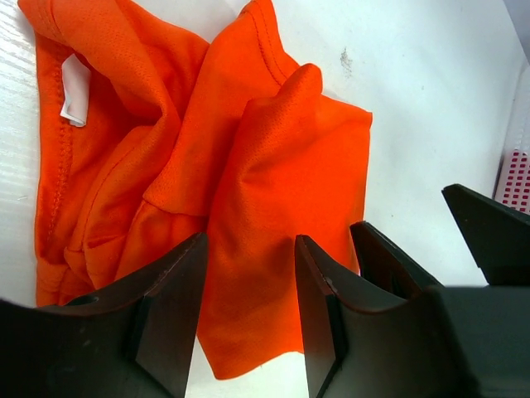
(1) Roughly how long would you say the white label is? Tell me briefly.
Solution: About 3.0 cm, I think.
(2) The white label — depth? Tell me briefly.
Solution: 14.5 cm, roughly.
